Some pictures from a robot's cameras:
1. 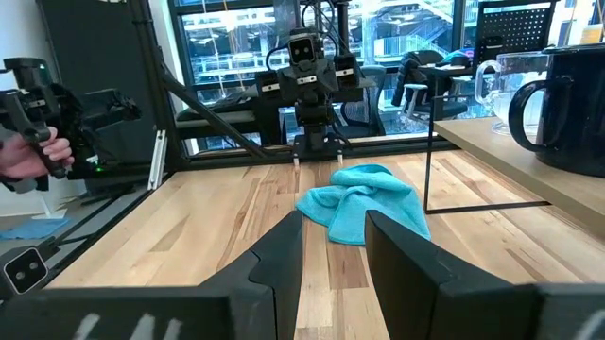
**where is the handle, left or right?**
right

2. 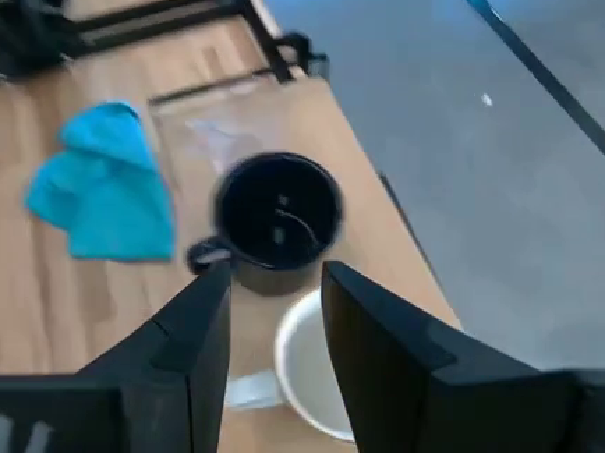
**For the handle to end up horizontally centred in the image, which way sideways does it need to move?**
right

